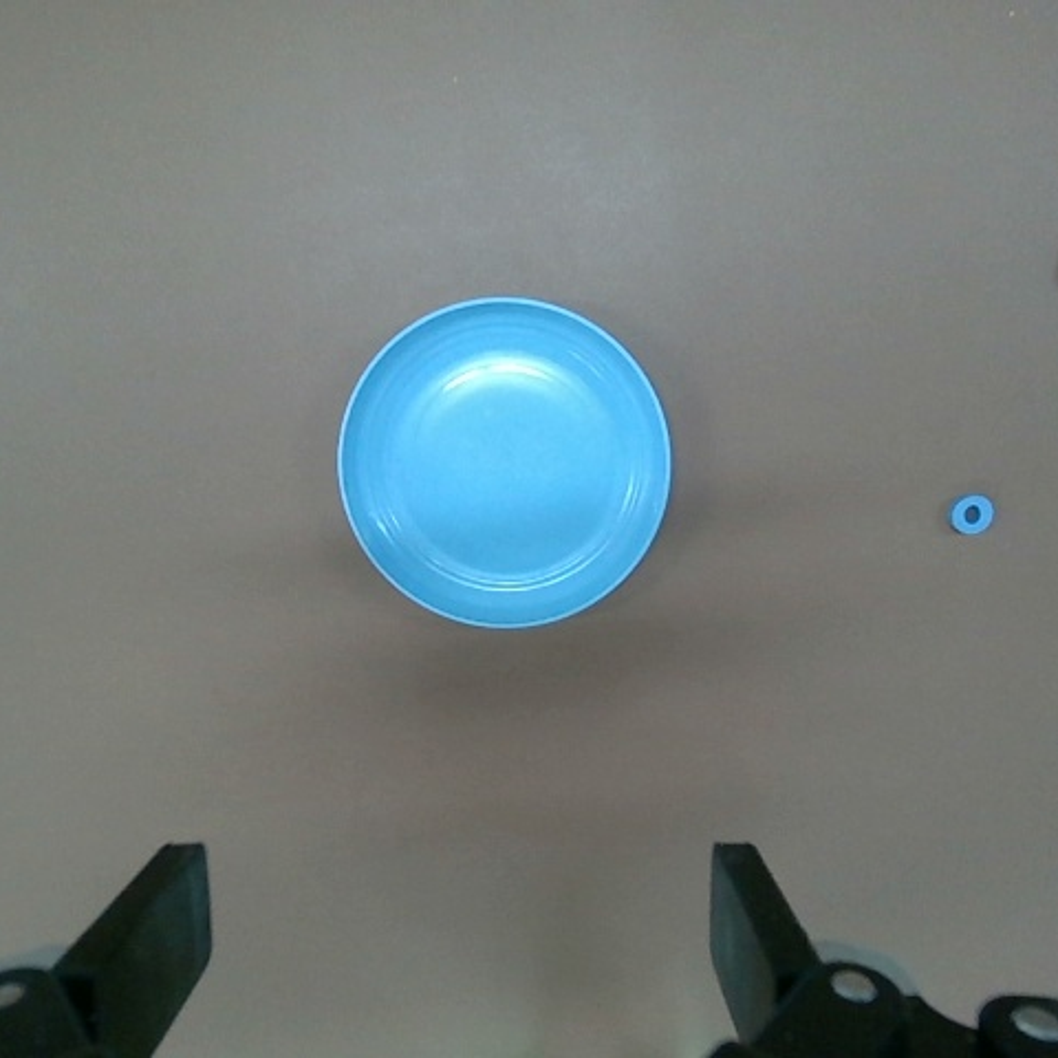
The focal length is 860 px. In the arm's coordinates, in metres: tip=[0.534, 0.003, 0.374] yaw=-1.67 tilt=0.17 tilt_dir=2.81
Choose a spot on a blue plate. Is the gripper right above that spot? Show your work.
Blue plate: pixel (505, 441)
Spot straight below the gripper: (522, 485)
Offset right in the image ≈ -0.010 m
Offset up in the image ≈ 0.027 m
Image right, in the arm's axes = (cos(yaw), sin(yaw)) = (cos(-1.67), sin(-1.67)) = (-0.099, -0.995)
Image up, in the arm's axes = (-sin(yaw), cos(yaw)) = (0.995, -0.099)
Move = offset right × image right + offset up × image up = -0.010 × (-0.099, -0.995) + 0.027 × (0.995, -0.099) = (0.028, 0.007) m
Goal = tip + move = (0.534, 0.003) + (0.028, 0.007) = (0.562, 0.010) m
Length of the move = √(0.028² + 0.007²) = 0.029 m
Lined up (within 0.02 m)? 0.029 ≥ 0.02, so no
